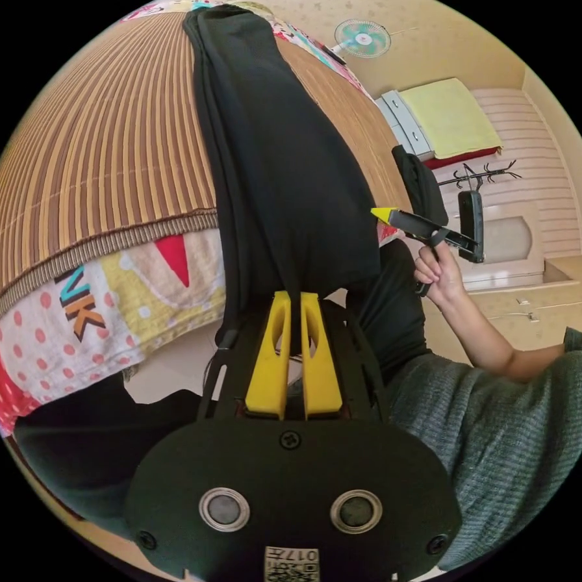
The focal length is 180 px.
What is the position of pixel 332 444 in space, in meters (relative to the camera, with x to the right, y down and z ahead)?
(0.012, 0.046, 0.042)

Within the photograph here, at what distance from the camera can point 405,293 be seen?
1.570 feet

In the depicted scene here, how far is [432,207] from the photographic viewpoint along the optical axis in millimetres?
662

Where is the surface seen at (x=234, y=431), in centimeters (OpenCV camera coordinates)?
(-1.8, 4.4, 4.6)

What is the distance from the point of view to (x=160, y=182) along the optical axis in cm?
10.4

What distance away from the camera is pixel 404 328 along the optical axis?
0.448 m

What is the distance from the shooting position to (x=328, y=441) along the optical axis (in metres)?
0.043

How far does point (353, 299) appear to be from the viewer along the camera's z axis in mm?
549

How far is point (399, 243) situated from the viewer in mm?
555

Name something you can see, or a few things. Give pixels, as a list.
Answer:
- striped bamboo mat (101, 141)
- coat stand (478, 175)
- fan (364, 37)
- patchwork quilt (81, 317)
- black pants (277, 141)
- yellow cloth (445, 116)

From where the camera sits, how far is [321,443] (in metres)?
0.043
